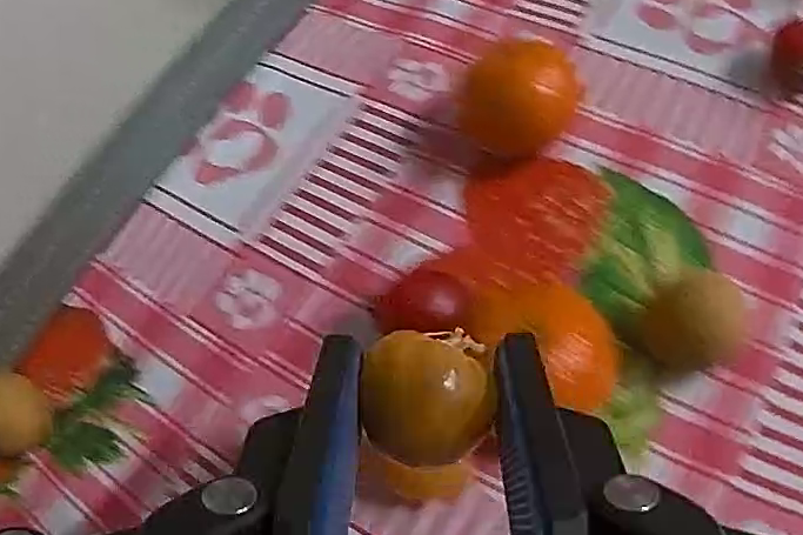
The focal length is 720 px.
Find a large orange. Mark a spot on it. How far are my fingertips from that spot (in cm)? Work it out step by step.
Where the fingertips would meet: at (429, 376), depth: about 12.9 cm
Large orange: at (575, 341), depth: about 15.6 cm
Ahead = object depth - fingertip depth = 15.6 - 12.9 = 2.7 cm
Right of the fingertips: about 3.3 cm
Down from the fingertips: about 0.0 cm
Distance = sqrt(ahead^2 + right^2 + down^2) = sqrt(2.7^2 + 3.3^2 + 0.0^2) = 4.3 cm
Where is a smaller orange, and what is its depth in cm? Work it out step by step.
Position in the image: (516, 98)
Edges: (474, 142), (563, 52)
Span in the image = sqrt((563 - 474)^2 + (142 - 52)^2) = 127 px
Physical span: about 3.7 cm
Depth = focal length * physical span / span in the image = 720 * 3.7 / 127 = 21.0 cm
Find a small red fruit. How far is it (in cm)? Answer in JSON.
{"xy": [797, 55], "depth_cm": 21.1}
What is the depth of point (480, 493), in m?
0.17
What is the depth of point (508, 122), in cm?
20.7
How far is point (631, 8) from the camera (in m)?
0.26
